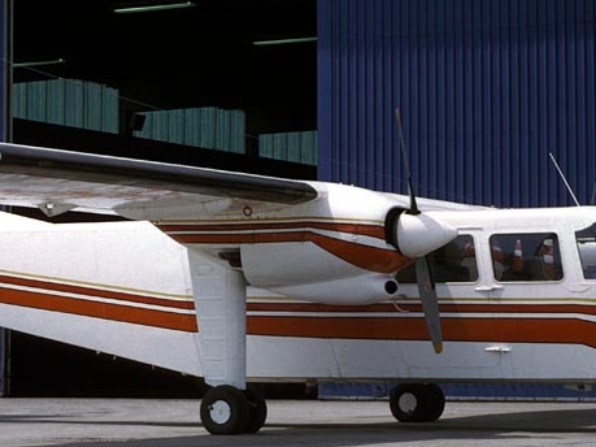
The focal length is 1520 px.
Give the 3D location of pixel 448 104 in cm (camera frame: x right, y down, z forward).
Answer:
(249, -197, 2539)

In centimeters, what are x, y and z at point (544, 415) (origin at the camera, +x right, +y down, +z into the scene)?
(326, 254, 2030)

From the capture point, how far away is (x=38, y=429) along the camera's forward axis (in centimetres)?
1763

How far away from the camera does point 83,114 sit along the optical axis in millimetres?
44419

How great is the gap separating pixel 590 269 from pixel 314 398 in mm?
13897

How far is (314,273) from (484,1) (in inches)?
418

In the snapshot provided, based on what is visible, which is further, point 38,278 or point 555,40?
point 555,40

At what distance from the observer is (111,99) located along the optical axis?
46653mm

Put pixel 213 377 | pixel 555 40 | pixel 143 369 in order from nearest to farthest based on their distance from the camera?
pixel 213 377
pixel 555 40
pixel 143 369

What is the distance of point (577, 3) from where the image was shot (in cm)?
2476

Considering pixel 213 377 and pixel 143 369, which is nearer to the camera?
pixel 213 377

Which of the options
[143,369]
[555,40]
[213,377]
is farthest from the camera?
[143,369]

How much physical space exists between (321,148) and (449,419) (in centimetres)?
780

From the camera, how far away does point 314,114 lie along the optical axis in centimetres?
5244

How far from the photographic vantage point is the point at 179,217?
16.2m

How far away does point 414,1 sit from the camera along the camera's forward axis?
2579cm

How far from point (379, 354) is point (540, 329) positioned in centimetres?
182

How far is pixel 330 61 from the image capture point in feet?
86.6

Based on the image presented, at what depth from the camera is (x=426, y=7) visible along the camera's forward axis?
1011 inches

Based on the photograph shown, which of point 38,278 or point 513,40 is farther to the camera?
point 513,40

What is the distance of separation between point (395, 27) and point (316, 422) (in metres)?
9.39

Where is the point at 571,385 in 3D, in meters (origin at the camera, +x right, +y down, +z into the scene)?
(2.92, 1.73, 16.40)

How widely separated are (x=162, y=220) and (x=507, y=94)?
10198 mm
